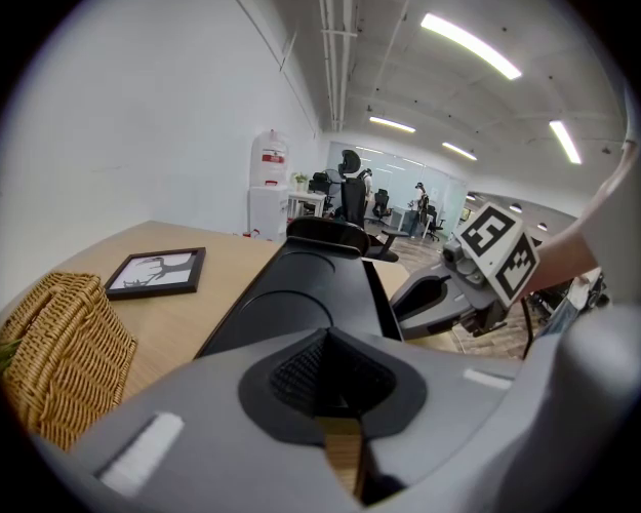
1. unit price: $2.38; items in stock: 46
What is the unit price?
The unit price is $2.38.
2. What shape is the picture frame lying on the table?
The picture frame is rectangular.
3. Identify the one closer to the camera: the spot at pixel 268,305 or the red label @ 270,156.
The spot at pixel 268,305.
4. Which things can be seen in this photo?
There is a woven basket, a framed picture, a wooden table, a water dispenser, office chairs, ceiling lights and a gripper with black and white markers.
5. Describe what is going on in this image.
A gray and black gripper is held over a light wooden table with a woven basket and a framed picture on it, in a bright office with chairs and a water dispenser in the background.
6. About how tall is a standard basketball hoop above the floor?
10 feet, or about 3.05 meters
